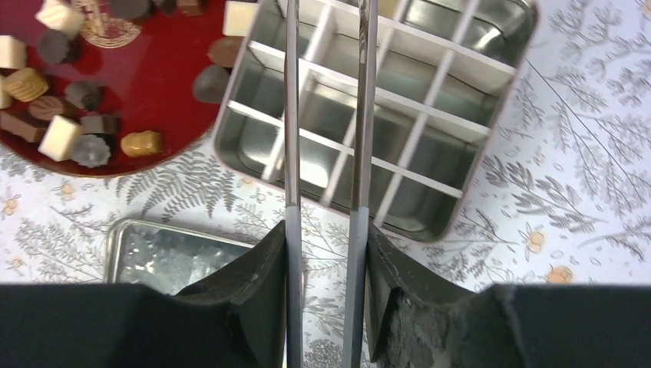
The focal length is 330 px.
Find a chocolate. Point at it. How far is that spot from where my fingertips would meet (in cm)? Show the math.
Where the fingertips would meet: at (326, 228), depth: about 14.9 cm
Chocolate: at (57, 47), depth: about 27.7 cm
Ahead = object depth - fingertip depth = 27.7 - 14.9 = 12.8 cm
Right of the fingertips: about -22.8 cm
Down from the fingertips: about -13.7 cm
Distance = sqrt(ahead^2 + right^2 + down^2) = sqrt(12.8^2 + (-22.8)^2 + (-13.7)^2) = 29.5 cm
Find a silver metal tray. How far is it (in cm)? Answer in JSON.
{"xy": [448, 59], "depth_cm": 22.4}
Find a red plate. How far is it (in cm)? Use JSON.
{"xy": [152, 63], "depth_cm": 29.1}
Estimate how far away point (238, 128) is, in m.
0.276
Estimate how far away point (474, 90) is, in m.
0.268
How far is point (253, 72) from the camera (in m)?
0.263
